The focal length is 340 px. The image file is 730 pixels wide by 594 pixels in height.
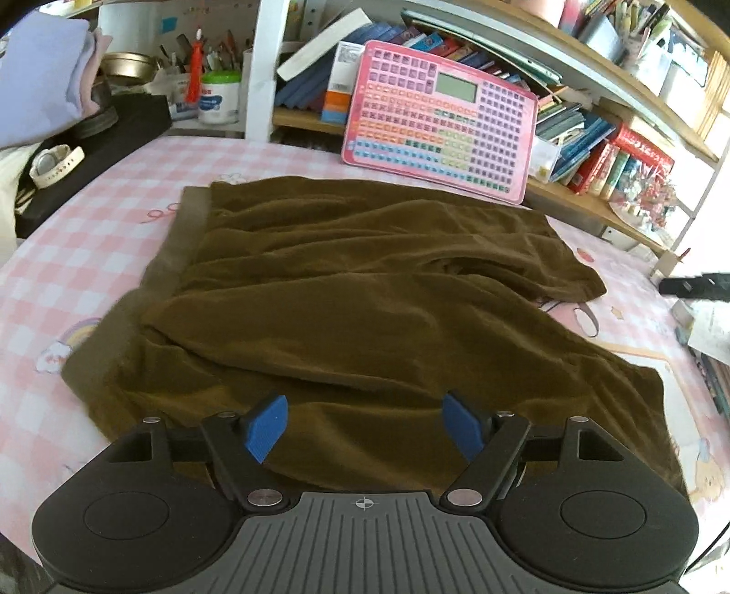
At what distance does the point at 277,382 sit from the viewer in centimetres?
19.2

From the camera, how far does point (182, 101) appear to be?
527 millimetres

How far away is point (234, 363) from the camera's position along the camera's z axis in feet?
0.622

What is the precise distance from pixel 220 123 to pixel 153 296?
1.577ft

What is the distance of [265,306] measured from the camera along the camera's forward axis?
0.213 m

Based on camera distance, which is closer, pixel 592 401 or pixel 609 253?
pixel 592 401

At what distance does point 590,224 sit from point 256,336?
0.717 m

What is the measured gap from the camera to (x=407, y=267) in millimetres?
268

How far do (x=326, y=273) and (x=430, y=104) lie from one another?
1.241ft

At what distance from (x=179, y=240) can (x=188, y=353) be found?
110mm

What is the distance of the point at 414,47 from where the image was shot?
17.08 inches

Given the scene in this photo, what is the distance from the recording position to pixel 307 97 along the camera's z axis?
50.7cm

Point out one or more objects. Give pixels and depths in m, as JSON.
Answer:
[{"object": "pink checked tablecloth", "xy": [91, 238], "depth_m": 0.259}]

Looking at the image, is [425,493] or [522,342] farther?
[522,342]

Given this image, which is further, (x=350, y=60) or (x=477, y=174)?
(x=477, y=174)

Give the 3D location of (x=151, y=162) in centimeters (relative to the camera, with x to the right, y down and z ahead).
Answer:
(-31.0, -22.0, 38.6)

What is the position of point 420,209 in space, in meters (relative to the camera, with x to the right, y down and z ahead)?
(0.059, -0.110, 0.343)

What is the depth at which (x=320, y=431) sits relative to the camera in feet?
0.566
